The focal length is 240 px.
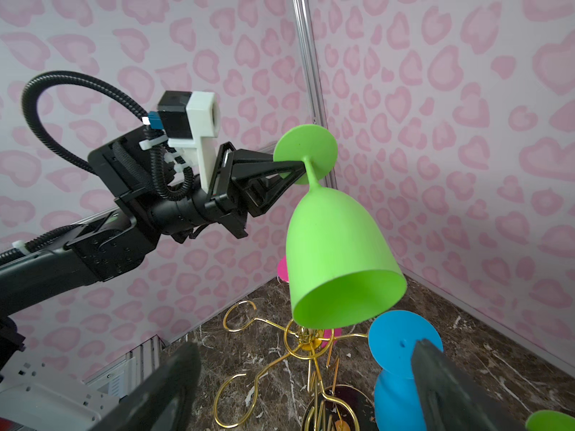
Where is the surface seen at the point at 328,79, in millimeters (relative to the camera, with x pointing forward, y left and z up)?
(727, -127, 386)

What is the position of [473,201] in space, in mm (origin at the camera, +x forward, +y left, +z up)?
(491, -400, 28)

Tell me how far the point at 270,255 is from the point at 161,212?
63.2 centimetres

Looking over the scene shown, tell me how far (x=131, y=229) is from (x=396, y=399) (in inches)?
14.39

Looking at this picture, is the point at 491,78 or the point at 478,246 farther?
the point at 478,246

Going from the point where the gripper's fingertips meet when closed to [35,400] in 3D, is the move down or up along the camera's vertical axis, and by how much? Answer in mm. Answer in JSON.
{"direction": "down", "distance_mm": 191}

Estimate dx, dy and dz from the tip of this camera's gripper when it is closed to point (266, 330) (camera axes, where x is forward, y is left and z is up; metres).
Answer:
(0.593, 0.063, -0.255)

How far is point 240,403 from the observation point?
55.1 cm

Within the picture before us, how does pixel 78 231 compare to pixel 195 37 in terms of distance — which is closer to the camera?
pixel 78 231

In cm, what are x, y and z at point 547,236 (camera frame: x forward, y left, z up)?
(39.8, -46.5, -3.5)

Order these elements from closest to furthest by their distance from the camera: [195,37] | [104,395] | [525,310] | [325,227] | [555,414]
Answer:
[325,227]
[555,414]
[104,395]
[525,310]
[195,37]

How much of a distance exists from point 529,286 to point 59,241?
784 mm

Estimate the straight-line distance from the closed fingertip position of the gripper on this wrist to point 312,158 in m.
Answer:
0.21

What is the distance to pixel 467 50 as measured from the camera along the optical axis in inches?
15.95

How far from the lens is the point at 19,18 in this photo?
19.24 inches

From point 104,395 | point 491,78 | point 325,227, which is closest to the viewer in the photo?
point 325,227

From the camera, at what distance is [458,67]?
0.42 meters

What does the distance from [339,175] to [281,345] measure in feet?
1.83

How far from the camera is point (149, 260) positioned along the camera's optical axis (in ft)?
2.37

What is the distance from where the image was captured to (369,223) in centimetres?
16.7

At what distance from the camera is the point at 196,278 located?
31.67 inches

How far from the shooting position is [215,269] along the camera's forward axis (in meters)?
0.83

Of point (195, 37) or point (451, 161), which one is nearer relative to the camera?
point (451, 161)

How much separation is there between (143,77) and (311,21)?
47.0 centimetres

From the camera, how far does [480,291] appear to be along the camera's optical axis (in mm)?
554

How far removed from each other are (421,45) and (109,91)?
536 mm

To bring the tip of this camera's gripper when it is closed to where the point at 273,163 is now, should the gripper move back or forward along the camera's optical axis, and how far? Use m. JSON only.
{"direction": "forward", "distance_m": 0.175}
